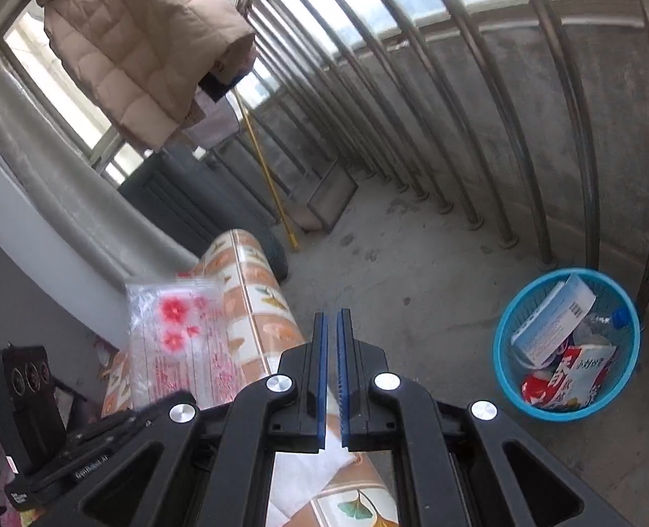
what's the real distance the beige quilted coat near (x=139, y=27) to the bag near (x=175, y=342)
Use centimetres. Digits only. 96.0
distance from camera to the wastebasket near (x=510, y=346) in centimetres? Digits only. 44.2
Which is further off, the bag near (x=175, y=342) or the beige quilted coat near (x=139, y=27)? beige quilted coat
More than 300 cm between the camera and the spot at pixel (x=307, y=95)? No.
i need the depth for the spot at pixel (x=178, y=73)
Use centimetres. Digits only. 67.3
